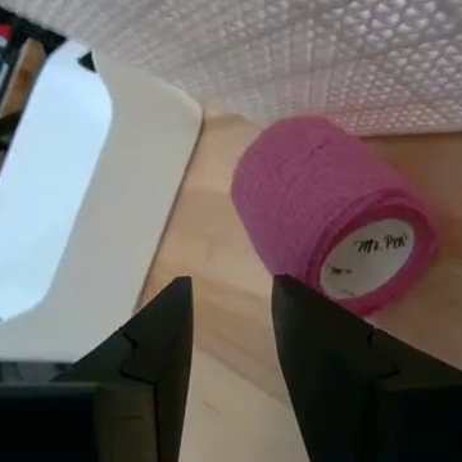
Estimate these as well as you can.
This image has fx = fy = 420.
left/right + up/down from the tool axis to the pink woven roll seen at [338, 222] right 24 mm, up 20 mm
